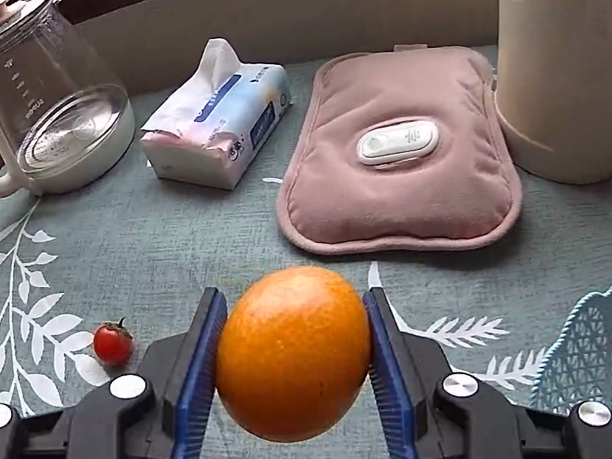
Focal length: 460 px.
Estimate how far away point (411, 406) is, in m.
0.071
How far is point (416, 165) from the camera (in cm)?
30.1
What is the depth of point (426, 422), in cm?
7.0
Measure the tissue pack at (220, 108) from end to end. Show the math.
Actual size ≈ 13.2 cm
Opposite edges: (173, 179), (251, 64)
Apparent size = √((251 - 173)² + (179 - 64)²) = 139 px
